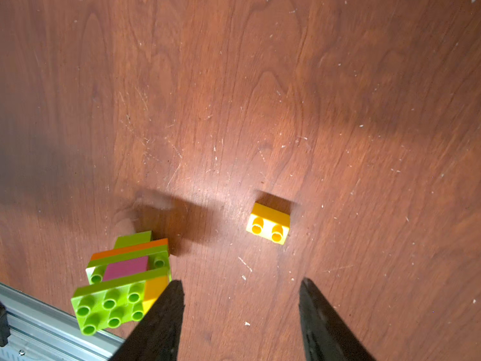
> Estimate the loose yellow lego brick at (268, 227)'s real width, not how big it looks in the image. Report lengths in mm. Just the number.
32
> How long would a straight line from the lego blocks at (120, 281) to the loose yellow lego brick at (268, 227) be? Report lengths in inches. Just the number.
4.7
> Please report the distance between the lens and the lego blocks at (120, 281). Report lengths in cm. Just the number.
16.5
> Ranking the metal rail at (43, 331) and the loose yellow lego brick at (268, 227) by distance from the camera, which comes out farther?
metal rail
